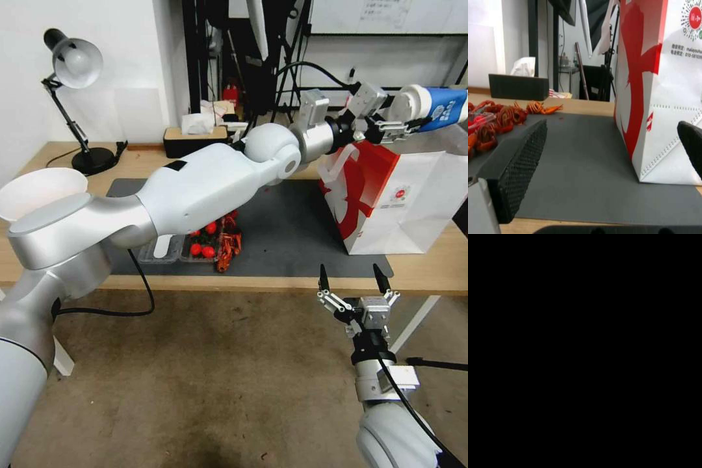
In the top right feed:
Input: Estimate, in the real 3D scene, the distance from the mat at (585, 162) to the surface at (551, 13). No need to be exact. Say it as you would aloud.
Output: One hundred nineteen centimetres
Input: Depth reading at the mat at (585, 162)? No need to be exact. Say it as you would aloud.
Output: Twenty-nine centimetres
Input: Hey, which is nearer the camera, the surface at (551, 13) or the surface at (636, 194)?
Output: The surface at (636, 194)
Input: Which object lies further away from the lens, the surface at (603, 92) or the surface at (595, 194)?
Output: The surface at (603, 92)
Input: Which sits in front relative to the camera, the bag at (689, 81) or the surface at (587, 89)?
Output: The bag at (689, 81)
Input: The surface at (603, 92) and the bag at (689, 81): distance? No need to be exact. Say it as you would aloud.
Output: Two hundred twenty-five centimetres
